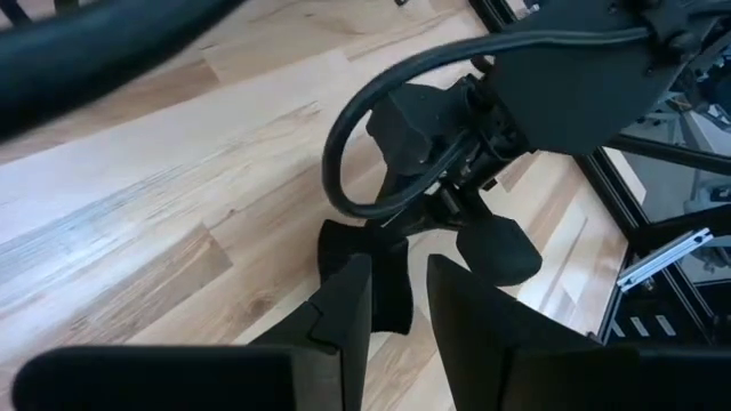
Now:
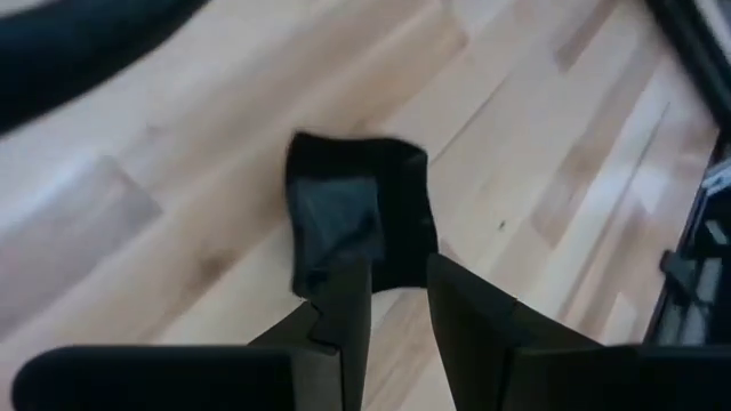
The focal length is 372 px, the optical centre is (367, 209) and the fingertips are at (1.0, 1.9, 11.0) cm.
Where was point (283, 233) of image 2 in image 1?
[310, 285]
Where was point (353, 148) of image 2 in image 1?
[362, 234]
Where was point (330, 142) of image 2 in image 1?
[346, 226]
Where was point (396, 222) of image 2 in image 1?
[388, 285]
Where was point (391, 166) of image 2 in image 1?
[382, 247]
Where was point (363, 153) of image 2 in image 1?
[368, 238]
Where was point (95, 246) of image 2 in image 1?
[188, 283]
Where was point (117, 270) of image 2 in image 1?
[199, 301]
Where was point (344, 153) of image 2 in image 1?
[356, 236]
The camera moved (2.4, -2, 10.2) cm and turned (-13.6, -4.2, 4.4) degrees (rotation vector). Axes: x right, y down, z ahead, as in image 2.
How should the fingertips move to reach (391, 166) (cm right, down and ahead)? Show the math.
Same point in image 1: (382, 247)
Lens distortion: small, but the shift is too small to rely on once the turn is undone
Depth ~ 22.0 cm
Right of the camera = (x - centre x) * depth / focal length = (391 - 367) * 22.0 / 372 = 1.4 cm
Down from the camera = (y - centre y) * depth / focal length = (166 - 209) * 22.0 / 372 = -2.5 cm
From the fingertips = (right, down, depth) - fingertips = (1.4, -2.5, 22.0) - (1.0, 1.9, 11.0) = (0.4, -4.4, 11.0) cm
Is that point where the fingertips would close? no
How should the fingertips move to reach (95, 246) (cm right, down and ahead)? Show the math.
Same point in image 1: (188, 283)
Lens distortion: small
With the camera's turn undone = (188, 283) rotated by (13.6, 4.2, -4.4) degrees = (227, 205)
Shift in x = 227 - 95 = 132 px
Pixels from centre = 227 - 367 = -140 px
Depth = (focal length * move right - pixels from centre * move ahead) / shift = (372 * 2.4 - (-140) * 10.2) / 132 = (892.8 - (-1428)) / 132 = 2320.8 / 132 = 17.6 cm
Right of the camera ~ -13.1 cm
Down from the camera ~ 1.8 cm
From the fingertips = (right, down, depth) - fingertips = (-13.1, 1.8, 17.6) - (1.0, 1.9, 11.0) = (-14.1, -0.1, 6.6) cm
Is that point where the fingertips would close? no
